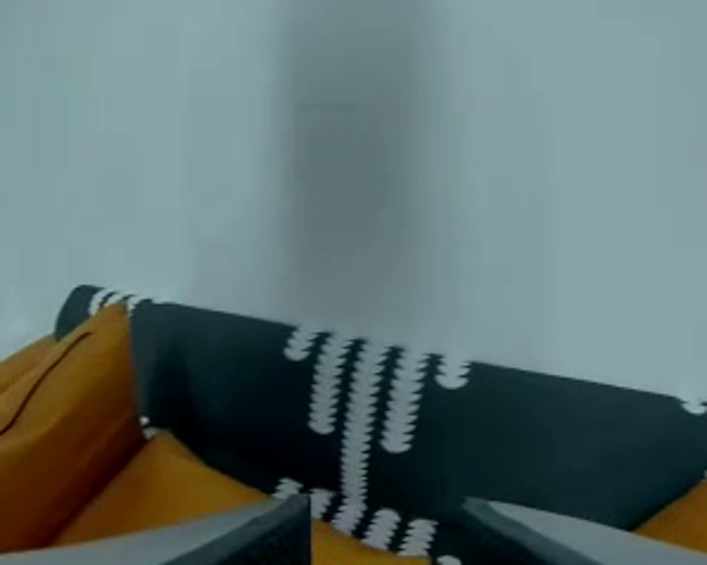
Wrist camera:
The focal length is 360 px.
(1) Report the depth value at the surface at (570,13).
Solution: Roughly 35 cm.
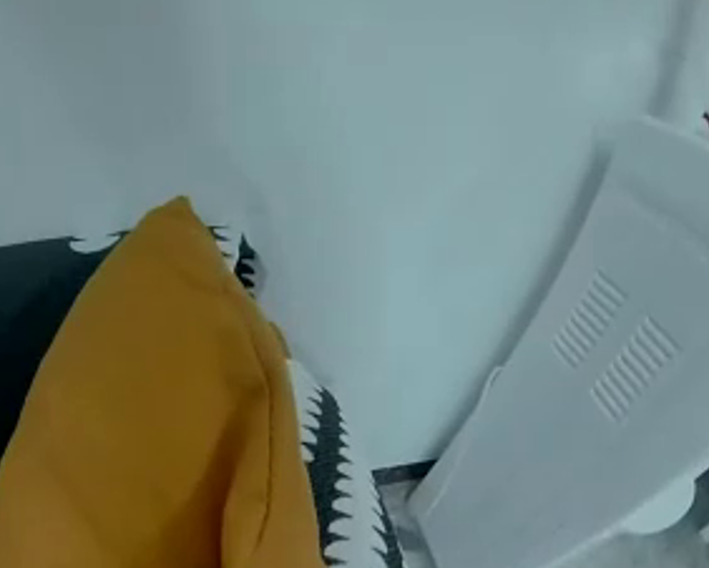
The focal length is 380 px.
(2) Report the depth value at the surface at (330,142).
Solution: Roughly 36 cm.
